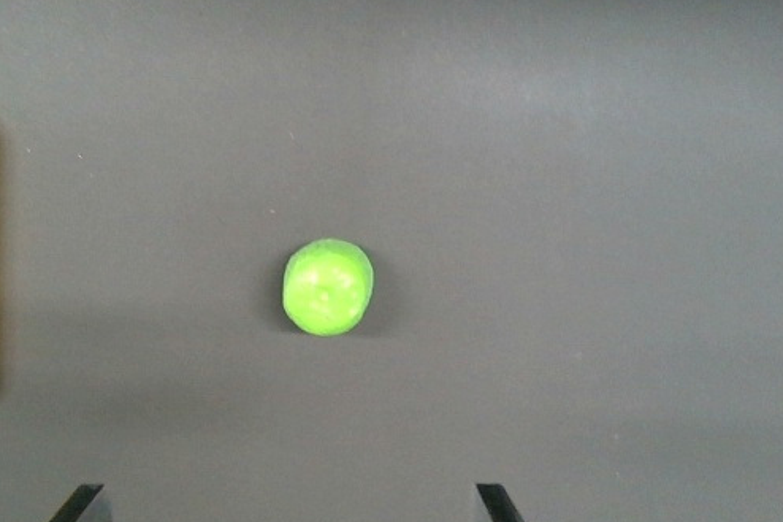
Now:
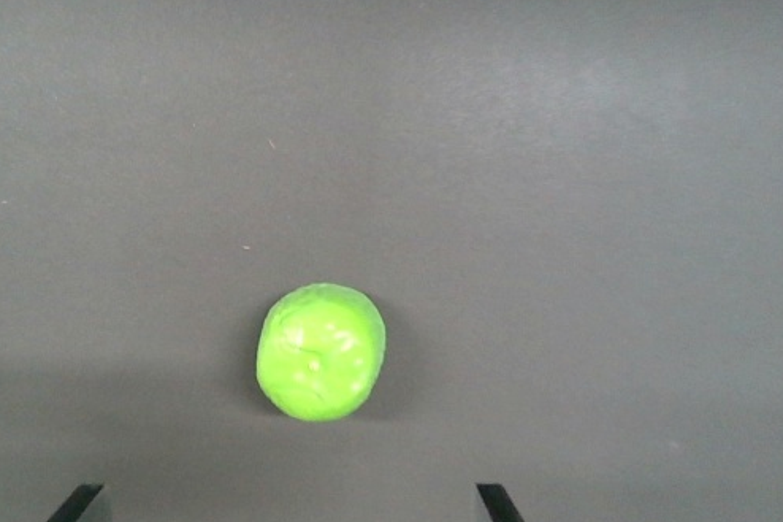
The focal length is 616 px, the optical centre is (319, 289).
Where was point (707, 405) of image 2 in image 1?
[602, 327]
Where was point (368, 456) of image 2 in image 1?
[359, 362]
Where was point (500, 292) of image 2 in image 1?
[456, 245]
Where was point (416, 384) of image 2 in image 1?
[394, 311]
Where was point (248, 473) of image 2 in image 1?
[272, 374]
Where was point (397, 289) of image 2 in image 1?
[381, 242]
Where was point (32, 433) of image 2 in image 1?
[114, 346]
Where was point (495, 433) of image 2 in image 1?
[450, 346]
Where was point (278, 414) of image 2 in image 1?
[298, 332]
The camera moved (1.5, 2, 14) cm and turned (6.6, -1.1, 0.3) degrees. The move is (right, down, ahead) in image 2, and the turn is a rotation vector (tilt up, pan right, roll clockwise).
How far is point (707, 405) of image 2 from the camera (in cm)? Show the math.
Same point in image 1: (602, 327)
Lens distortion: small
With the camera's turn undone = (602, 327) rotated by (-6.6, 1.1, -0.3) degrees = (621, 398)
Shift in x = 621 − 707 = -86 px
Pixels from centre = 621 − 319 = 302 px
Depth = (focal length × move right − pixels from centre × move ahead) / shift = (616 × 1.5 − 302 × 14) / (-86) = (924 − 4228) / (-86) = -3304 / (-86) = 38.4 cm
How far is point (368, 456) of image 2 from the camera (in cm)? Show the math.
Same point in image 1: (359, 362)
Lens distortion: small
With the camera's turn undone = (359, 362) rotated by (-6.6, 1.1, -0.3) degrees = (372, 435)
Shift in y = 435 − 456 = -21 px
Pixels from centre = 435 − 289 = 146 px
Depth = (focal length × move down − pixels from centre × move ahead) / shift = (616 × 2 − 146 × 14) / (-21) = (1232 − 2044) / (-21) = -812 / (-21) = 38.7 cm
